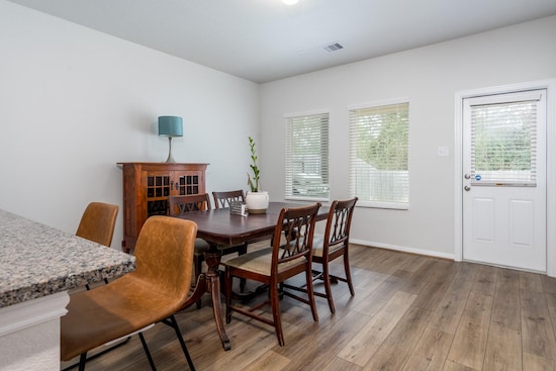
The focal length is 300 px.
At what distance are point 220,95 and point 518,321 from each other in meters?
4.57

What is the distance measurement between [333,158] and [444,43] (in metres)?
2.05

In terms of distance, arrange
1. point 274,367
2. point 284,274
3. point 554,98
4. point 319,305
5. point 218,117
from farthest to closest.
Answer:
point 218,117, point 554,98, point 319,305, point 284,274, point 274,367

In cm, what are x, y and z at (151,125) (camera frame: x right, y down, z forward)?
(-166, -79, 407)

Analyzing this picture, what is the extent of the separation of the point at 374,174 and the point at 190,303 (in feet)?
11.0

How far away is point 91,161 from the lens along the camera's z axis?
3542 mm

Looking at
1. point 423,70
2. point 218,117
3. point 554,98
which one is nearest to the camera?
point 554,98

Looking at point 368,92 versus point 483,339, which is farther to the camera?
point 368,92

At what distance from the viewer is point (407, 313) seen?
92.3 inches

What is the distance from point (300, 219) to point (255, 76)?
3.77 meters

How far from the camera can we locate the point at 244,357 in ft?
6.06

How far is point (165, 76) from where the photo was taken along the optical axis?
4.20 metres

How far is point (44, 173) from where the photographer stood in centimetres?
321

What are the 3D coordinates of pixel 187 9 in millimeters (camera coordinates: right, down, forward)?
(-884, -1731, 3014)

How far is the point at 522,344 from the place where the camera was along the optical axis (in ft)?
6.28

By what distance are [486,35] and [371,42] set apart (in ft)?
4.14

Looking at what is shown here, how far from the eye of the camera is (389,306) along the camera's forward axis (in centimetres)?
247

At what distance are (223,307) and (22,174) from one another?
2389 millimetres

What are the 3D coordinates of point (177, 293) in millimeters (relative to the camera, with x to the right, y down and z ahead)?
(-408, 441, 1261)

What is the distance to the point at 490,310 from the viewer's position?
2366 millimetres

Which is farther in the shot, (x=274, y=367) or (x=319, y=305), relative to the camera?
(x=319, y=305)

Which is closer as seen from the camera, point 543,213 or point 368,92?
point 543,213

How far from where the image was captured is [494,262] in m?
3.42
